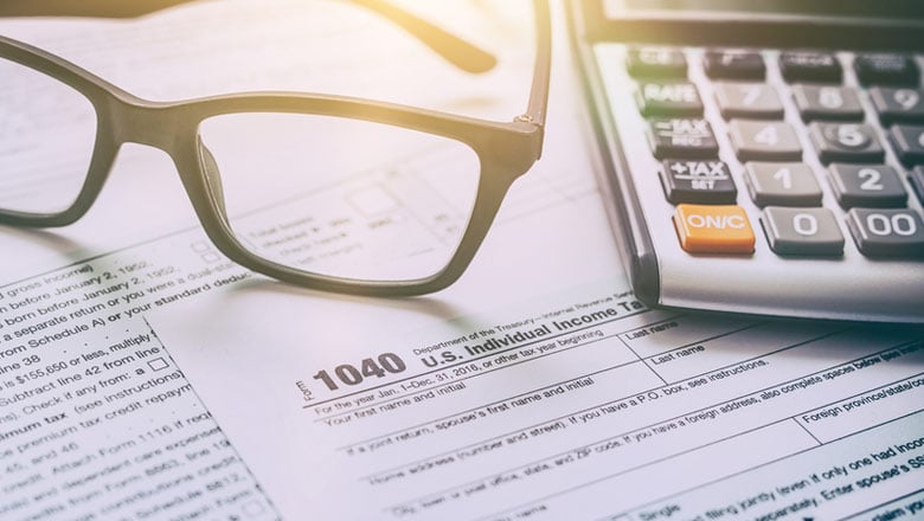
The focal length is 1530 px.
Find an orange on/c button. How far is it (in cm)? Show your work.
Position in the image: (713, 229)
Edges: (674, 223), (752, 236)
Span in the image = √((752 - 674)² + (236 - 223)²) = 79 px
Actual span ≈ 1.4 cm
Distance = focal length × actual span / span in the image = 1530 × 1.4 / 79 = 27.1 cm
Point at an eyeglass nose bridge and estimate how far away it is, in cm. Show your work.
Position in the image: (147, 122)
Edges: (107, 111), (190, 133)
Span in the image = √((190 - 107)² + (133 - 111)²) = 86 px
Actual span ≈ 1.6 cm
Distance = focal length × actual span / span in the image = 1530 × 1.6 / 86 = 28.5 cm
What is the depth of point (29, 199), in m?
0.30
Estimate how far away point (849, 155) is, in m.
0.30
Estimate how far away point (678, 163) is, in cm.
29.3
